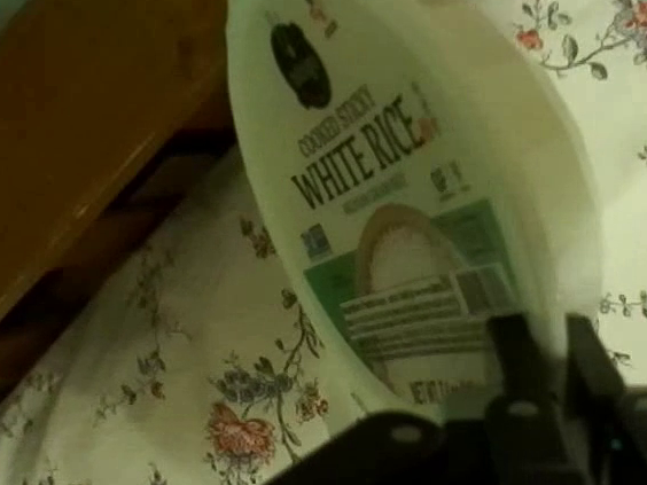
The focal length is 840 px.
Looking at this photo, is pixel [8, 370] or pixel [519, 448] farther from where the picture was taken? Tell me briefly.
As for pixel [8, 370] and pixel [519, 448], the farther away is pixel [8, 370].
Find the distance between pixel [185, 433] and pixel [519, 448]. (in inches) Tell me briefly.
Going straight from pixel [185, 433] to pixel [519, 448] covers 13.7 in.
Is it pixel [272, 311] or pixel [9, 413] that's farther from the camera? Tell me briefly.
Of pixel [272, 311] and pixel [9, 413], the more distant from the viewpoint is pixel [9, 413].
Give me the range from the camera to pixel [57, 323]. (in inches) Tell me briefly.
In this image, the depth of pixel [57, 323] is roughly 17.3 in.
